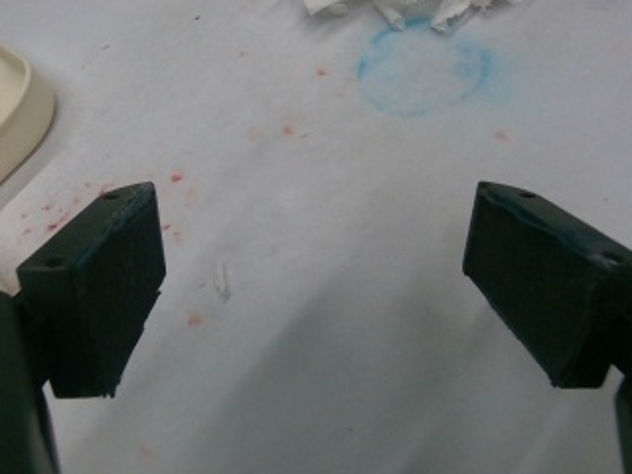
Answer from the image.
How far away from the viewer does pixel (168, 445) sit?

115 mm.

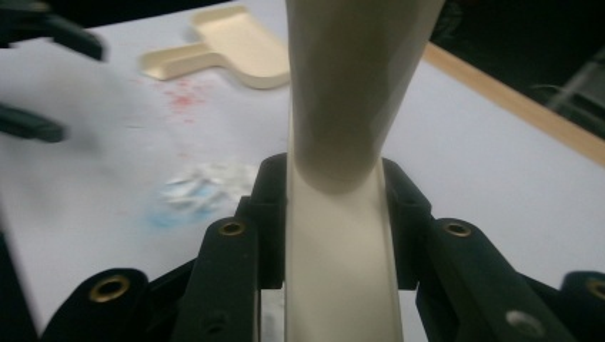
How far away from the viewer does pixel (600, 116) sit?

1292 mm.

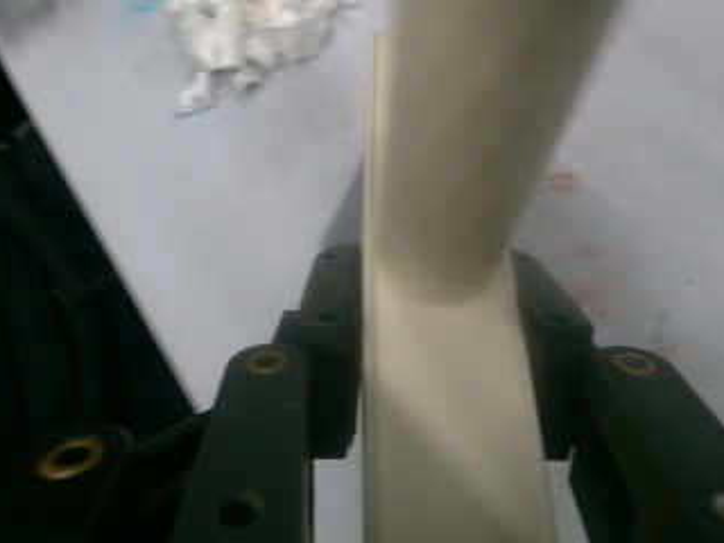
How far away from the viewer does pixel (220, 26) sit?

250 mm.

